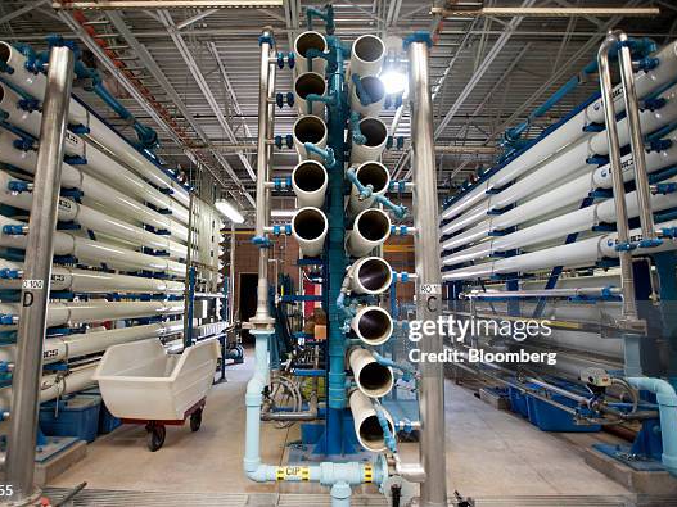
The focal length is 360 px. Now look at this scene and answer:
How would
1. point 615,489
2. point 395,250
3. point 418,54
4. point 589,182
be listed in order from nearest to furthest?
point 418,54 < point 615,489 < point 589,182 < point 395,250

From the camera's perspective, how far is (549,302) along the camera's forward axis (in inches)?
145

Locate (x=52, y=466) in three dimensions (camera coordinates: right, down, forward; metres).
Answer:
(-1.94, 1.44, 2.36)

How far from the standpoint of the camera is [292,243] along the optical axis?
1067 cm

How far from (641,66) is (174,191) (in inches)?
184

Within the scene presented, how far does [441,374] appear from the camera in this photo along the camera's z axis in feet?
5.89

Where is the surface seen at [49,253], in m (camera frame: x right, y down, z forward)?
(-1.65, 0.00, 1.99)

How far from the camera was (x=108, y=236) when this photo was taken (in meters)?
3.59

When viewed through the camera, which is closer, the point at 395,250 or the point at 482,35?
the point at 482,35

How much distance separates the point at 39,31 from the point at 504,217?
5.75 m

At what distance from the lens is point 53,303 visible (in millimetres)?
2709

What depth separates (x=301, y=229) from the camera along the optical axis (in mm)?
2201

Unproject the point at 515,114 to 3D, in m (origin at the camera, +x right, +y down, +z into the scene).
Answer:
(2.60, -2.04, 5.46)

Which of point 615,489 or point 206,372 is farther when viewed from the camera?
point 206,372

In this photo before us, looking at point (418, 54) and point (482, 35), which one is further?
point (482, 35)

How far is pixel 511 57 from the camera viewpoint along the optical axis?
4662mm

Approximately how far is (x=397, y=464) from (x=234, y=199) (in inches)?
317

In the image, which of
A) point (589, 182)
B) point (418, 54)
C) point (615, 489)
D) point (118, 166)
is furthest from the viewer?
point (118, 166)

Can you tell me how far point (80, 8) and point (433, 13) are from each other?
2.73m

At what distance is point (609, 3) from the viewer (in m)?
3.99

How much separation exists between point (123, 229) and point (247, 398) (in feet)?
8.21

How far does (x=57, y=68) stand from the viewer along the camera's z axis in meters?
2.09

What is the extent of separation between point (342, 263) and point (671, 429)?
214 centimetres
